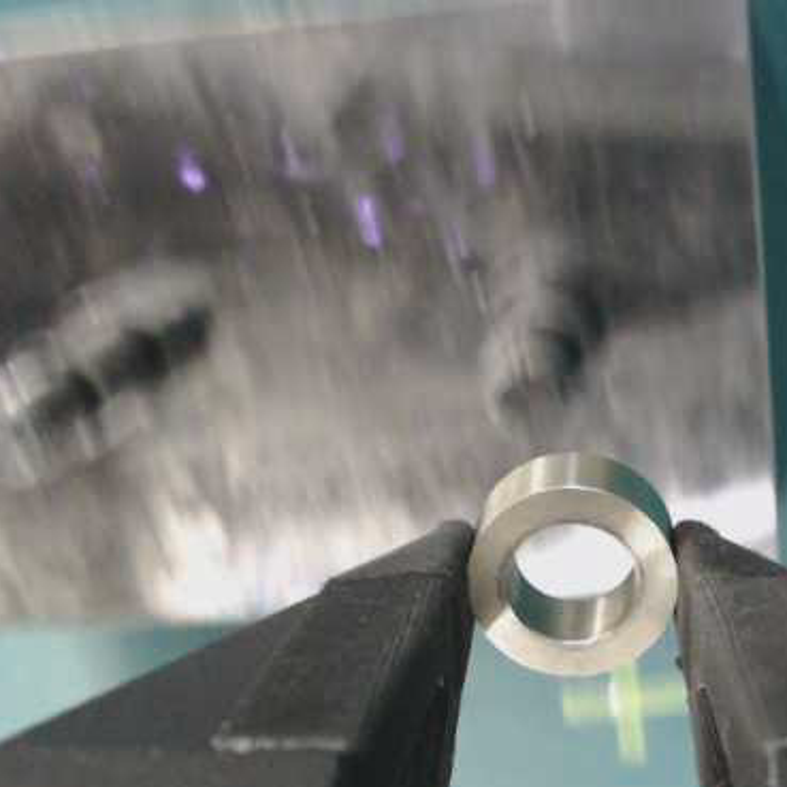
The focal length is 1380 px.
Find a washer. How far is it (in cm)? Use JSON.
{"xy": [593, 634], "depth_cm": 16.0}
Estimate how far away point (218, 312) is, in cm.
23.0
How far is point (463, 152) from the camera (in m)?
0.219
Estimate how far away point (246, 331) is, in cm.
23.1
